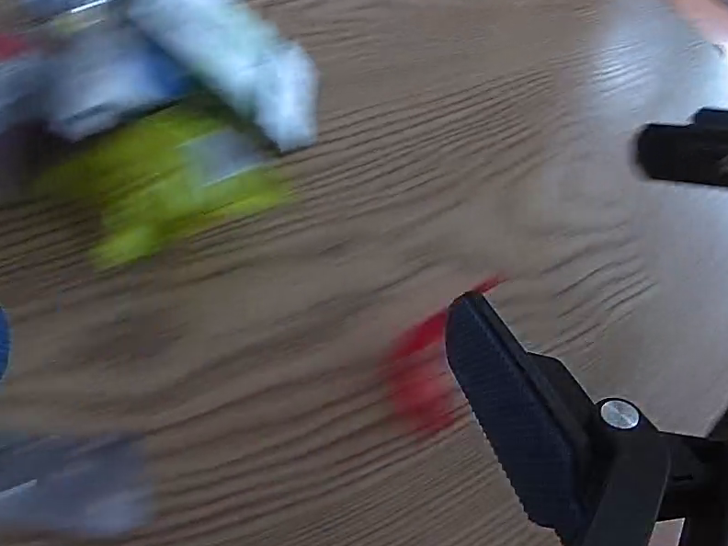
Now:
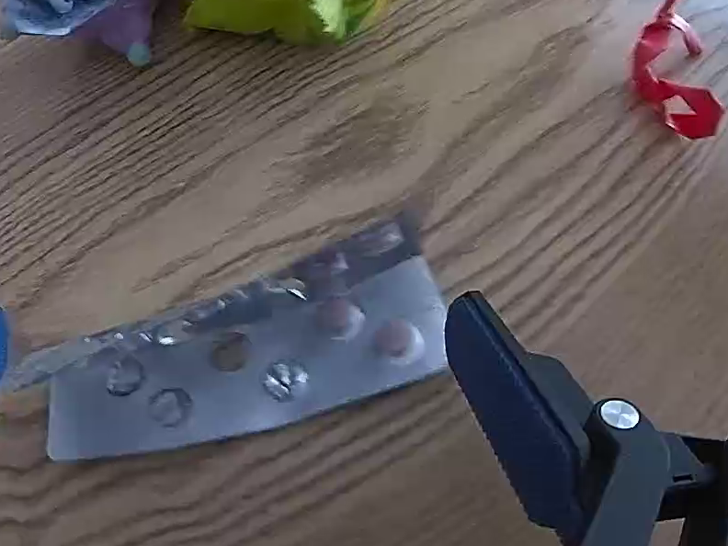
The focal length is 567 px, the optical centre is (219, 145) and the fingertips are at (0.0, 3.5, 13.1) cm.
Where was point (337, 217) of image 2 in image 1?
[82, 399]
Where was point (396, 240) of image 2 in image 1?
[111, 440]
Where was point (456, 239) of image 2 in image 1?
[163, 448]
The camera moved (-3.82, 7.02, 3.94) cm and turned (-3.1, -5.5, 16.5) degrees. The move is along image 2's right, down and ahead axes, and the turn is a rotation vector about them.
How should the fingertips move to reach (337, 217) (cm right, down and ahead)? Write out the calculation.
Same point in image 1: (82, 399)
Lens distortion: too large to triangulate
Estimated depth: about 16.1 cm
Right of the camera = (x - centre x) * depth / focal length = (337 - 219) * 16.1 / 567 = 3.4 cm
Down from the camera = (y - centre y) * depth / focal length = (217 - 145) * 16.1 / 567 = 2.0 cm
From the fingertips = (right, down, depth) - fingertips = (3.4, 2.0, 16.1) - (0.0, 3.5, 13.1) = (3.4, -1.5, 3.0) cm
Is that point where the fingertips would close? no
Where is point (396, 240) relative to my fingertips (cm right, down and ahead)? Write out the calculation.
Same point in image 1: (111, 440)
Lens distortion: too large to triangulate
Estimated depth: about 14.9 cm
Right of the camera: about 4.9 cm
Down from the camera: about 2.6 cm
From the fingertips = (right, down, depth) - fingertips = (4.9, 2.6, 14.9) - (0.0, 3.5, 13.1) = (4.9, -0.9, 1.8) cm
Is that point where the fingertips would close? no
